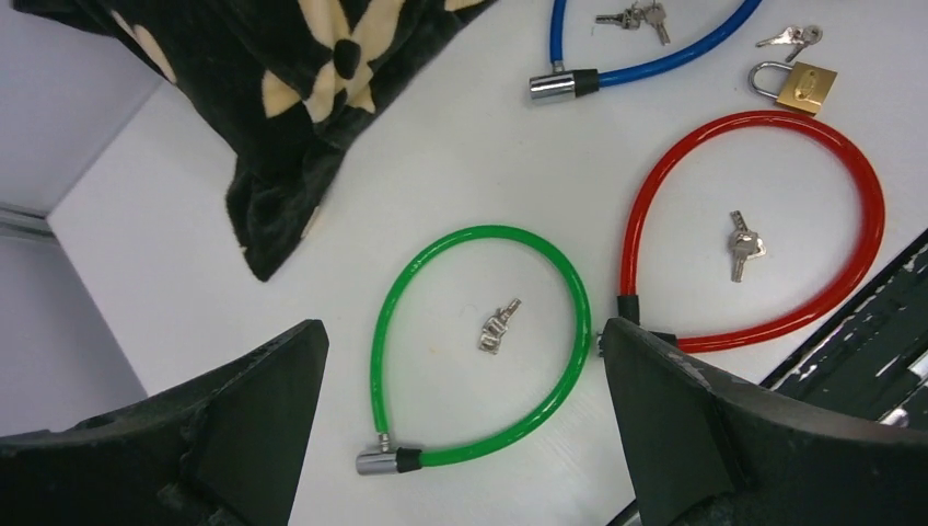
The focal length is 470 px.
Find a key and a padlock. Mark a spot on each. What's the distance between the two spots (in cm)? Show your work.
Key: at (652, 21), depth ≈ 41.9 cm
Padlock: at (807, 87), depth ≈ 36.8 cm
Difference in the image plane ≈ 12.8 cm
Depth difference = 41.9 − 36.8 = 5.1 cm
Distance = √(difference in the image plane² + depth difference²) = √(12.8² + 5.1²) = 13.8 cm
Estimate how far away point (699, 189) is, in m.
0.389
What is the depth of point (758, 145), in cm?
38.1
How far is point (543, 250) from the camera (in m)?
0.411
